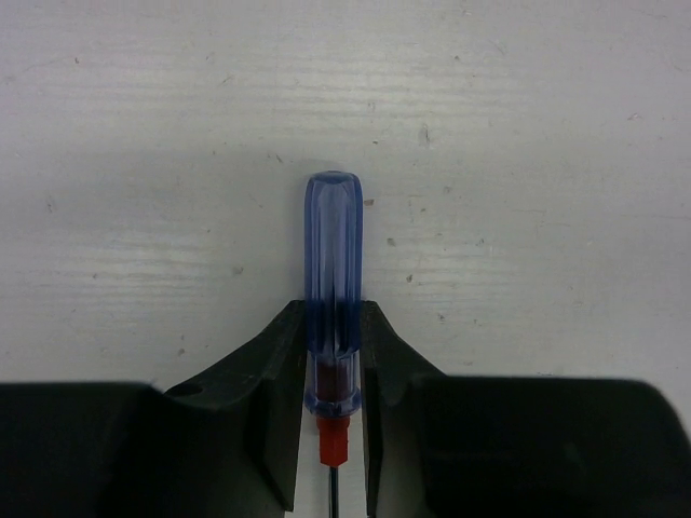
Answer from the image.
The depth of the red collar seen at (335, 440) is 14.8 cm.
The spot at (373, 164) and the red collar seen at (335, 440) are 9.6 cm apart.
Measured from the camera, the closer of the spot at (640, 26) and the spot at (203, 16) is the spot at (203, 16).
